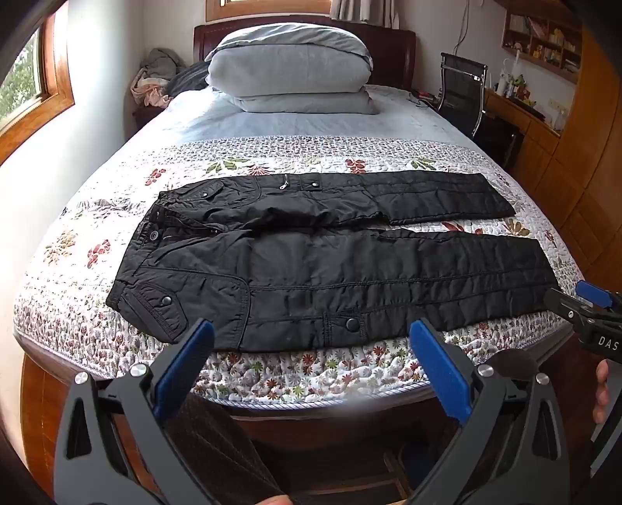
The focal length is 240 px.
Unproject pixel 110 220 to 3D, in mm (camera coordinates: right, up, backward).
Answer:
(-479, 83, -412)

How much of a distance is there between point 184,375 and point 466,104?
1.738 m

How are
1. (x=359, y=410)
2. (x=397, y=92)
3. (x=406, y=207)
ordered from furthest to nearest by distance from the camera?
1. (x=397, y=92)
2. (x=406, y=207)
3. (x=359, y=410)

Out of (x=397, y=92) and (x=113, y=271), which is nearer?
(x=113, y=271)

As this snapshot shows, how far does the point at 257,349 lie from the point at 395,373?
16.7cm

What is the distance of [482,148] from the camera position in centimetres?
112.4

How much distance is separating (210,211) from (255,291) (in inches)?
7.23

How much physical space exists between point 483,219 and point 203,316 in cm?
59.2

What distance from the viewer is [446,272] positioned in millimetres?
339

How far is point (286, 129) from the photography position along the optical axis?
79.2cm

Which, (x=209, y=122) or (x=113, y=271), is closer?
(x=113, y=271)

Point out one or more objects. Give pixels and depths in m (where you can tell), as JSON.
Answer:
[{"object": "black chair", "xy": [462, 93], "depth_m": 1.026}, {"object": "floral quilt", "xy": [311, 368], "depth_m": 0.258}, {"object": "folded grey duvet", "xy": [292, 70], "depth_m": 0.754}, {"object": "wooden desk", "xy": [517, 113]}]

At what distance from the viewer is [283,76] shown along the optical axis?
769 mm

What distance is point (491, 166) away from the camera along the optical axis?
699 mm

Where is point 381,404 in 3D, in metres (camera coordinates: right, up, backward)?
(0.085, -0.185, -0.248)

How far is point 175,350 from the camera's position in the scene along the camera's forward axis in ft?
0.264

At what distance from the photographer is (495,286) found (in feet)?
1.050

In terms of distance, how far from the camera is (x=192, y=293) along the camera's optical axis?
0.281 meters
